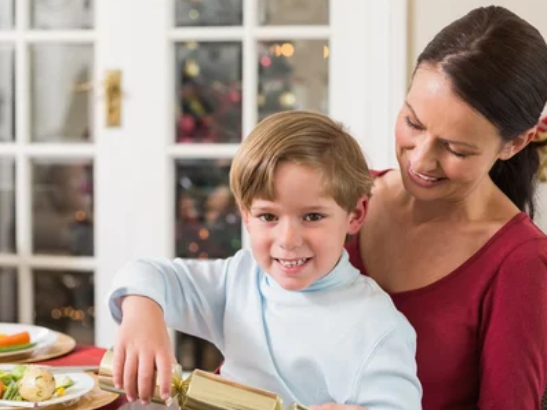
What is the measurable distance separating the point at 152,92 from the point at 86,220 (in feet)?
1.66

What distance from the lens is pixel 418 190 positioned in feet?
4.52

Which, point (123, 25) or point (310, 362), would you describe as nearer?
point (310, 362)

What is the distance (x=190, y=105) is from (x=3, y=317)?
1.01 metres

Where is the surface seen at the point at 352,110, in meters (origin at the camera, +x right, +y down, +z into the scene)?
(0.25, -0.30, 3.12)

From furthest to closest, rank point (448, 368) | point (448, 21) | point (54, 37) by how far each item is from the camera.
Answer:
1. point (54, 37)
2. point (448, 21)
3. point (448, 368)

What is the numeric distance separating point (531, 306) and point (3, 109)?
2.56m

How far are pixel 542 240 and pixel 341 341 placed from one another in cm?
36

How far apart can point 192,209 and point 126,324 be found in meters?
2.14

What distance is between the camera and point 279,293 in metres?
1.27

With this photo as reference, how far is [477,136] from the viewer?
131cm

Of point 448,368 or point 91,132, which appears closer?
point 448,368

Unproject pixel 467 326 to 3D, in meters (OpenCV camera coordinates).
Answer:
(0.27, 0.17, 1.36)

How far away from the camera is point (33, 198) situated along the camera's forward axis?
344cm

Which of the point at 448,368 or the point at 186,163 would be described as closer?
the point at 448,368

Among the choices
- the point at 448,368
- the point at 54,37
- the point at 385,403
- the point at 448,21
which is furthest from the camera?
the point at 54,37

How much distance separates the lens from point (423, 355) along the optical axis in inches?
53.9

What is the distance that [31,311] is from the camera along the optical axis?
3.42 m

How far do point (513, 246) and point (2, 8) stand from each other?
253 centimetres

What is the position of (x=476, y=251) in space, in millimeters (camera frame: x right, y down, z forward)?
(292, 66, 1414)

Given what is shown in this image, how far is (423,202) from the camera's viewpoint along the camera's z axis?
5.05ft

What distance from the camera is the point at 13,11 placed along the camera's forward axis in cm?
342

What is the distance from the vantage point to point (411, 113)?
1.36 meters
